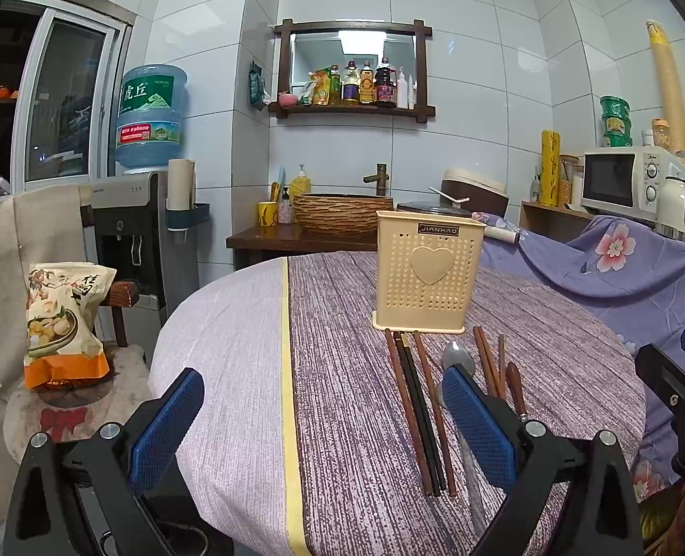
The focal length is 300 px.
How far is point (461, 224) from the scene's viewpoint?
345mm

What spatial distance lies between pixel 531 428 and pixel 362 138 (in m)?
1.41

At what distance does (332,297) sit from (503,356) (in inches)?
11.41

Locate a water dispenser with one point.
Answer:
(140, 228)

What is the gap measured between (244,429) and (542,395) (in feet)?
0.99

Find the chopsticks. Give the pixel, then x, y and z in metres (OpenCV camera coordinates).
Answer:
(417,408), at (0.070, 0.119, 0.250)

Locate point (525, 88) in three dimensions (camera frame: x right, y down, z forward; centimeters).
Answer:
(97.9, -99.1, 110.2)

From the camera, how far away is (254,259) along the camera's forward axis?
3.402 feet

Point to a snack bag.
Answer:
(65, 325)

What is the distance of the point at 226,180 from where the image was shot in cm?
100.5

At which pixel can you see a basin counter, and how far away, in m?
[339, 214], 0.981 m

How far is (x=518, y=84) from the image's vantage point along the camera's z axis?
3.622 ft

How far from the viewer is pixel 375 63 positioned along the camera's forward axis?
3.831 ft

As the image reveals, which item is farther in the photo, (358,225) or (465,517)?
(358,225)

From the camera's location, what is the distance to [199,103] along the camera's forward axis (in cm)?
91.3

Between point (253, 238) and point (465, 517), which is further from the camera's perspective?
point (253, 238)

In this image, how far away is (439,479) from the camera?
171mm

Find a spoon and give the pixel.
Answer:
[458,357]

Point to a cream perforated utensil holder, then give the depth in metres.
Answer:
[427,277], 0.373 metres

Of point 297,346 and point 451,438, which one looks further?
point 297,346

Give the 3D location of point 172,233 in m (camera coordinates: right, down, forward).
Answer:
(-0.579, -0.157, 0.893)

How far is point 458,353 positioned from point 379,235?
0.17 meters

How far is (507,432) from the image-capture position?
6.5 cm
